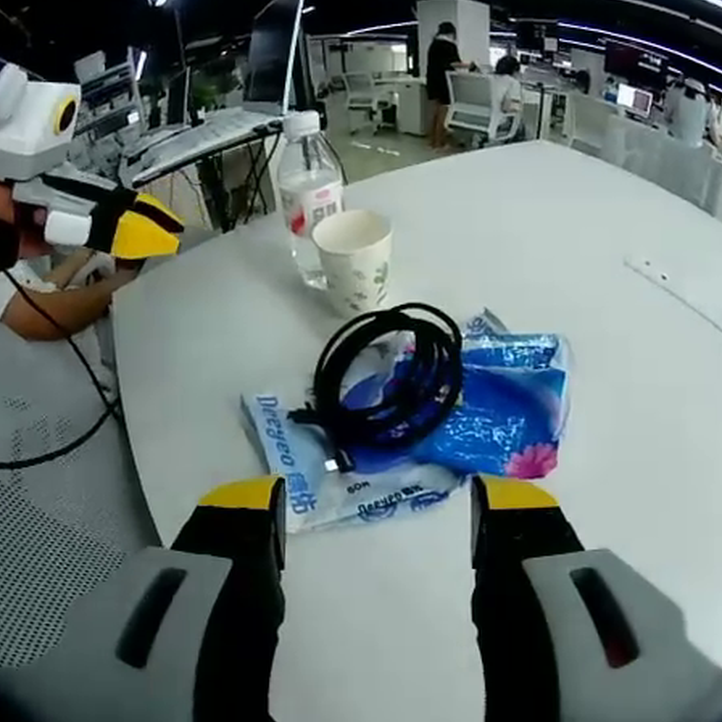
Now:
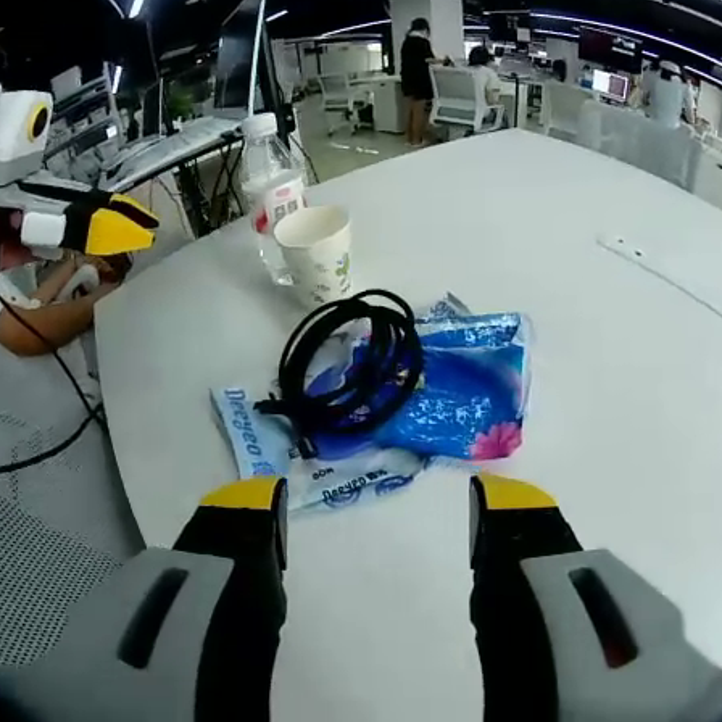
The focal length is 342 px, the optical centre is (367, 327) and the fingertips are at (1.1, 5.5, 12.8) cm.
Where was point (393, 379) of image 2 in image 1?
[434, 396]
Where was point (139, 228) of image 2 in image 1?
[165, 233]
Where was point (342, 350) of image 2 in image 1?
[381, 362]
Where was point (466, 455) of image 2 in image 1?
[501, 473]
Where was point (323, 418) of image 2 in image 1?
[361, 431]
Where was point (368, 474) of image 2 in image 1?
[404, 490]
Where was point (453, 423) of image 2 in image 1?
[490, 441]
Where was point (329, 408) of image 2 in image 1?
[368, 422]
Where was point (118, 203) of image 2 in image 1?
[144, 205]
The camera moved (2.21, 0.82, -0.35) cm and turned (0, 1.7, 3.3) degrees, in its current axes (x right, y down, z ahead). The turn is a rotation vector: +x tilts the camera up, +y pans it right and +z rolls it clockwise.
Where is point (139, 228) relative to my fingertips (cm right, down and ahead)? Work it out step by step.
In image 1: (165, 233)
Lens distortion: too large to triangulate
Depth ≈ 18.3 cm
Right of the camera ≈ -15.2 cm
Down from the camera ≈ -6.7 cm
Offset = (right, down, depth) - fingertips = (-15.2, -6.7, 18.3) - (1.1, 5.5, 12.8) = (-16.3, -12.2, 5.5) cm
Is that point where the fingertips would close? no
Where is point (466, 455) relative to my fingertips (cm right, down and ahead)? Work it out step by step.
In image 1: (501, 473)
Lens distortion: too large to triangulate
Depth ≈ 19.1 cm
Right of the camera ≈ 6.0 cm
Down from the camera ≈ 7.7 cm
Offset = (right, down, depth) - fingertips = (6.0, 7.7, 19.1) - (1.1, 5.5, 12.8) = (4.9, 2.2, 6.3) cm
Is that point where the fingertips would close? no
